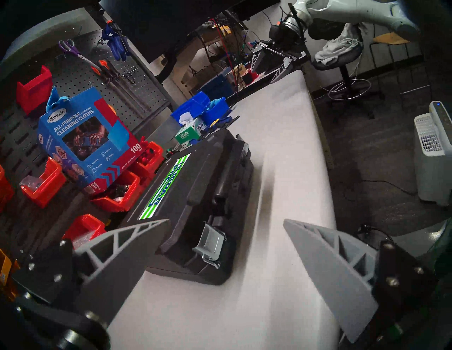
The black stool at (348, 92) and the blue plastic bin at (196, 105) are 172.7 cm apart.
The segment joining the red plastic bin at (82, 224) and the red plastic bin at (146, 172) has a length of 23.4 cm.
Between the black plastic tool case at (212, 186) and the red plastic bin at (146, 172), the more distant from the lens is the red plastic bin.
